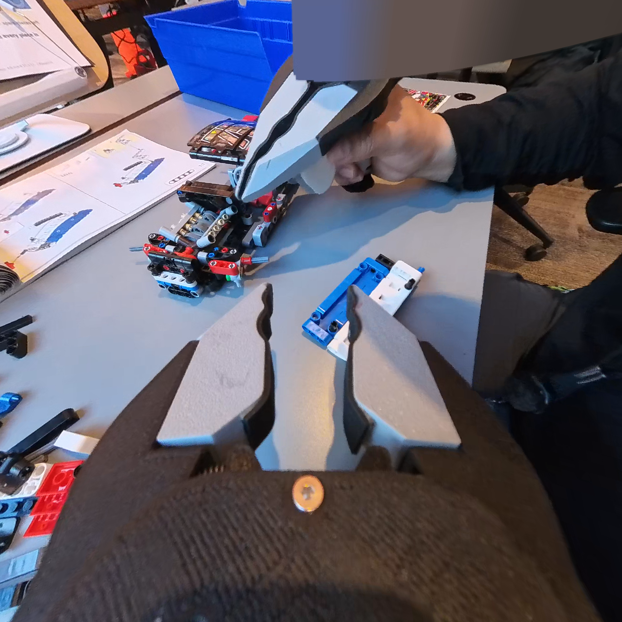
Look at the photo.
Q: Which is the far one, the open instruction booklet at pixel (84, 191) or the grey table at pixel (353, 229)?
A: The open instruction booklet
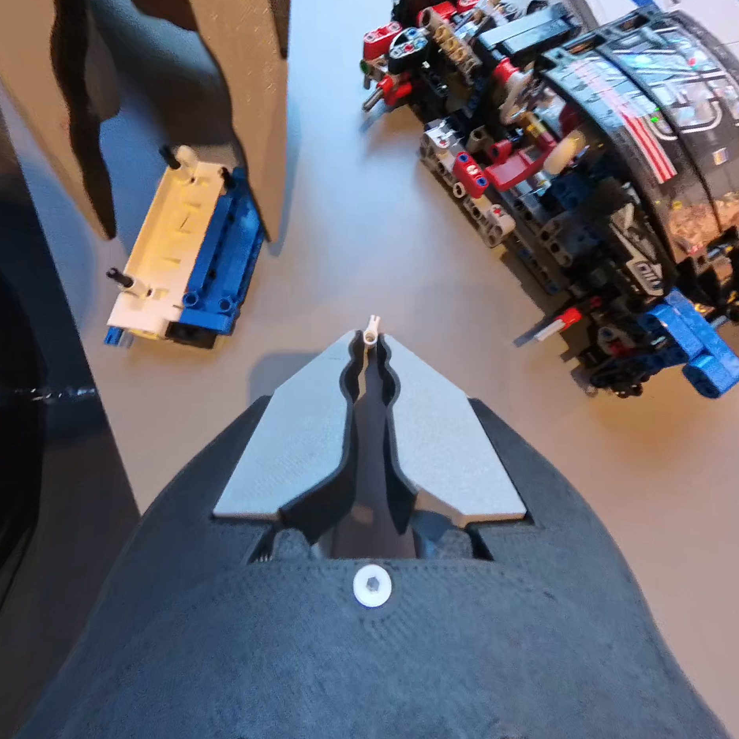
Q: Which is the far one, point (393, 238) or point (116, 552)?
A: Point (116, 552)
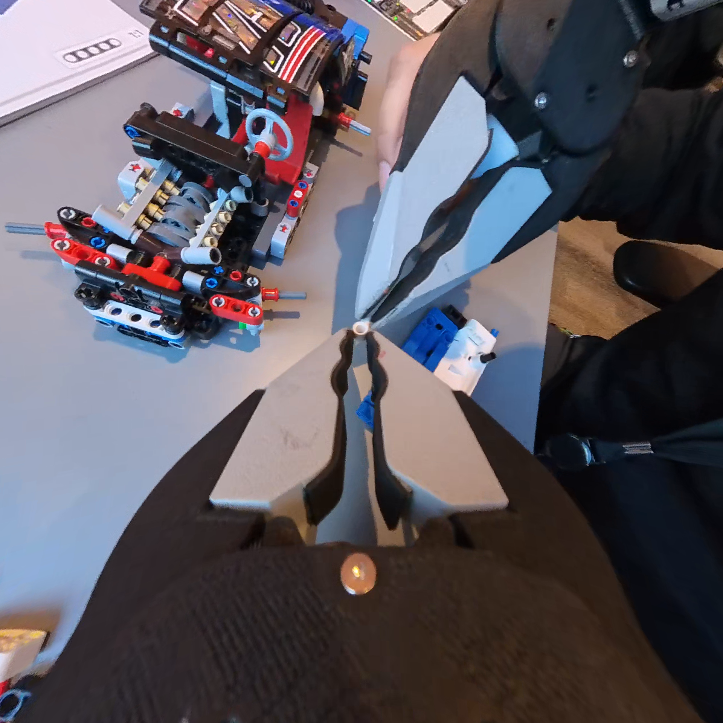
Q: Which is the far one, point (498, 5) or the half-built car at pixel (188, 203)?
A: The half-built car at pixel (188, 203)
